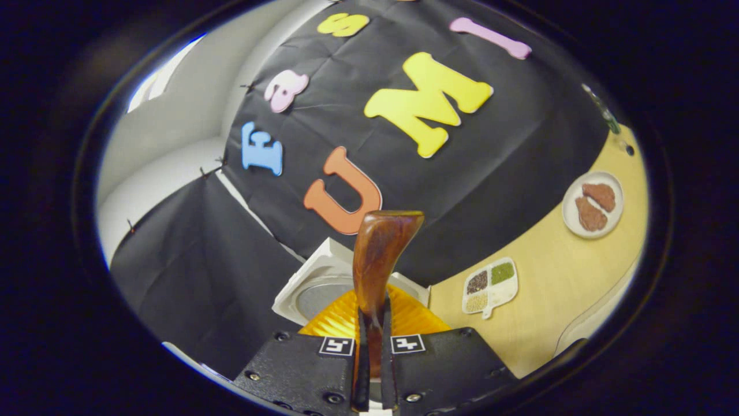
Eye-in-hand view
What's the distance to the surface at column 225, row 133 from the camera position? Round it. 73 cm
What's the distance to the surface at column 349, row 233 from the camera position? Round it. 71 cm
What's the distance to the wooden spoon @ column 378, row 260 from the camera position? Round it. 9 cm
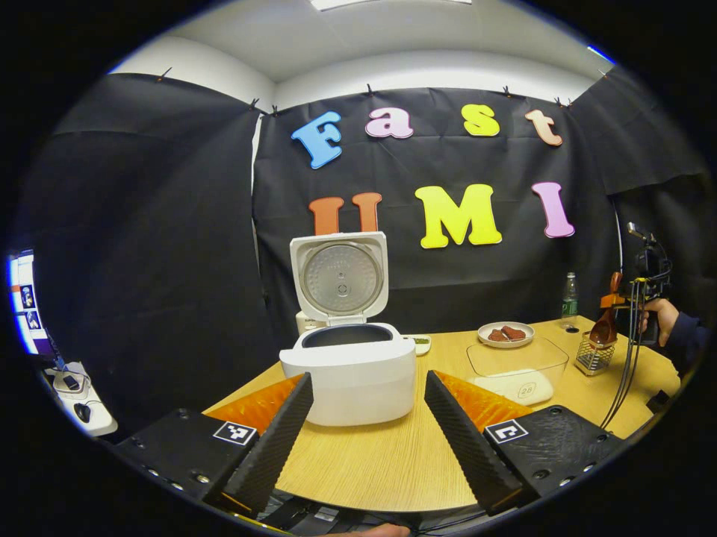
What's the distance to the white rice cooker @ column 346, row 376 from the camera position? Round it. 32 cm
What's the distance to the surface at column 228, row 165 from the camera position? Round it. 90 cm
What's the distance to the surface at column 530, row 418 from the camera position? Round it. 6 cm
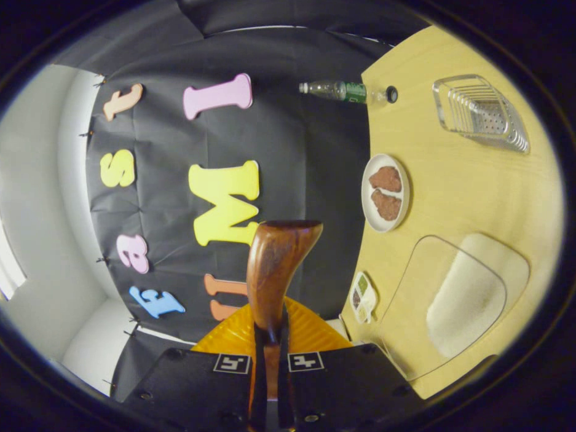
What's the distance to the surface at column 258, row 249 from the camera position? Round it. 9 cm
What's the distance to the surface at column 351, row 230 from the camera position? Round it. 74 cm
What's the distance to the wooden spoon @ column 276, row 265 from the camera position? Round it. 9 cm
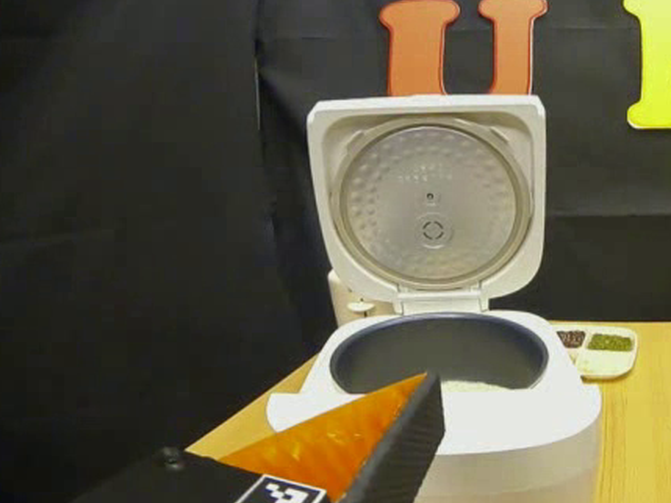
What's the distance to the surface at column 638, row 414 from the camera position? Round it. 49 cm
What's the distance to the surface at column 570, row 69 from the camera position? Round it. 75 cm
What's the distance to the surface at column 340, row 108 from the camera position? Round it. 47 cm
